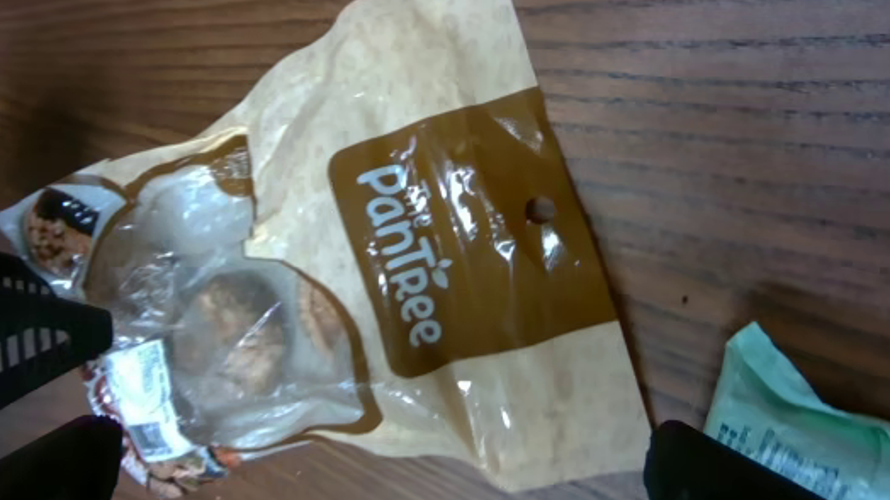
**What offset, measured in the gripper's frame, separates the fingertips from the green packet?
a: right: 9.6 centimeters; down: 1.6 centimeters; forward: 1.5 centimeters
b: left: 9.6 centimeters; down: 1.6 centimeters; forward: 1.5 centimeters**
a

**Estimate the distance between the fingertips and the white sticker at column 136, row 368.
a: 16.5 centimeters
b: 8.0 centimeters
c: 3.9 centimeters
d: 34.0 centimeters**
a

